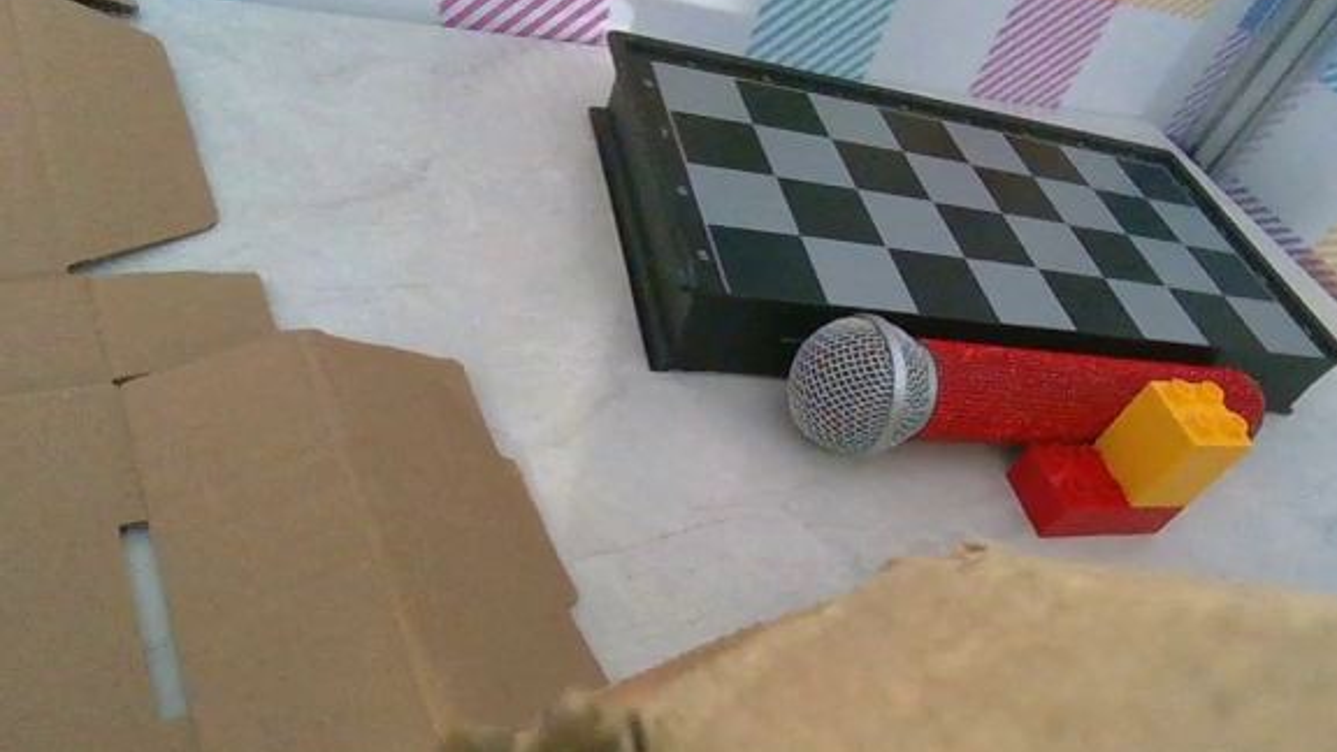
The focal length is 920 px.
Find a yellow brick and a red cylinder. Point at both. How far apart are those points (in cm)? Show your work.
Yellow brick: pixel (1177, 435), depth ≈ 33.3 cm
Red cylinder: pixel (1017, 398), depth ≈ 34.7 cm
Difference across the image ≈ 5.7 cm
Depth difference = 34.7 − 33.3 = 1.4 cm
Straight-line distance = √(difference across the image² + depth difference²) = √(5.7² + 1.4²) = 5.9 cm
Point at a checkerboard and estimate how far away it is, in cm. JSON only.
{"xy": [813, 196], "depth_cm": 38.5}
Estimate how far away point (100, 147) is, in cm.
32.1
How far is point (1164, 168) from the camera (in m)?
0.540
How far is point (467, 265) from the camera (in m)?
0.349
